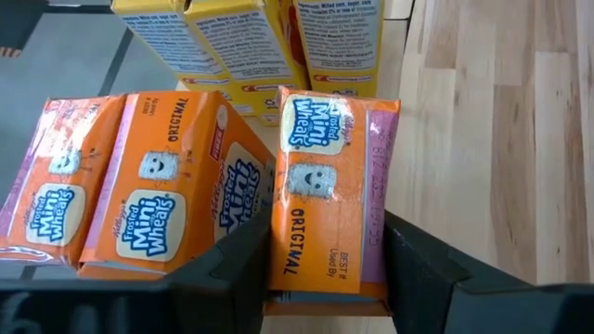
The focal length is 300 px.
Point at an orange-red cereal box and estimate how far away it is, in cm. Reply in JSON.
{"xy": [337, 128], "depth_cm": 9.6}
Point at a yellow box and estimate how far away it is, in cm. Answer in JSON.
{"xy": [341, 23], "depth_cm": 13.9}
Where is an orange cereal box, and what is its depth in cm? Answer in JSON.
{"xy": [187, 189], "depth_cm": 10.9}
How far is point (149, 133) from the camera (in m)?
0.11
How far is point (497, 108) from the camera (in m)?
0.36
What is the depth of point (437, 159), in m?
0.35
